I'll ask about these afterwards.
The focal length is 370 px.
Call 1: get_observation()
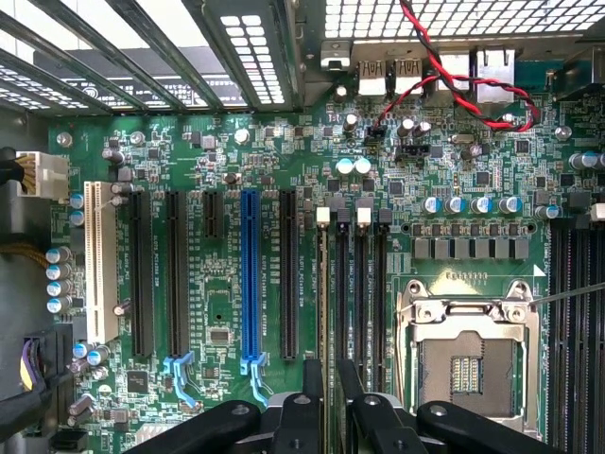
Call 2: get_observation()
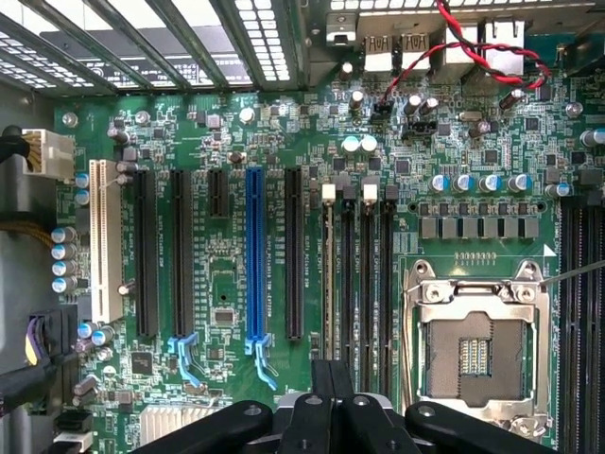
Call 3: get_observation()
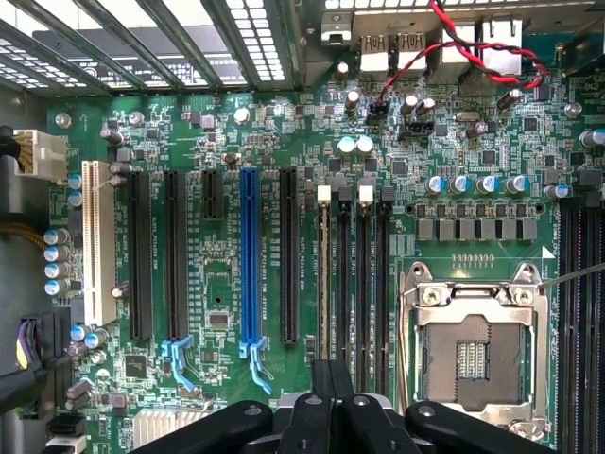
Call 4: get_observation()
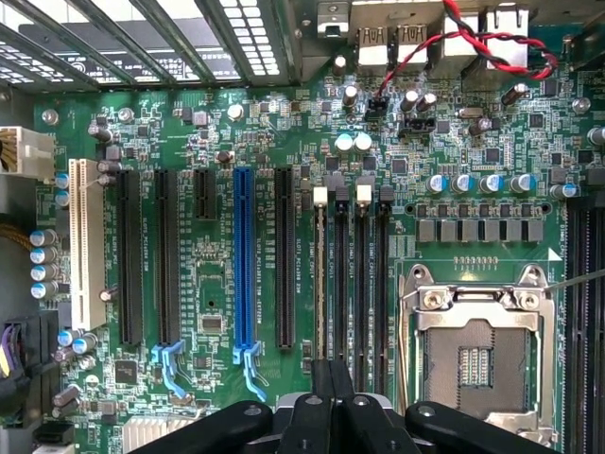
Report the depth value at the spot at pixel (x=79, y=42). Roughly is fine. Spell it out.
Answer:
one hundred forty-five millimetres
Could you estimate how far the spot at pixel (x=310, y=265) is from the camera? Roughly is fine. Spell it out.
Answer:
one hundred ninety-one millimetres
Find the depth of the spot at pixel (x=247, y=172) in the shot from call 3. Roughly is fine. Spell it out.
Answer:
one hundred ninety-one millimetres
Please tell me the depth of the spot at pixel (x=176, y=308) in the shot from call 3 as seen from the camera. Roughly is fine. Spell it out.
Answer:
one hundred ninety-six millimetres
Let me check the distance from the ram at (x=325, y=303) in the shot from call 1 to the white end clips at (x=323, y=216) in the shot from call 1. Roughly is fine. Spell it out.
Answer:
forty-nine millimetres
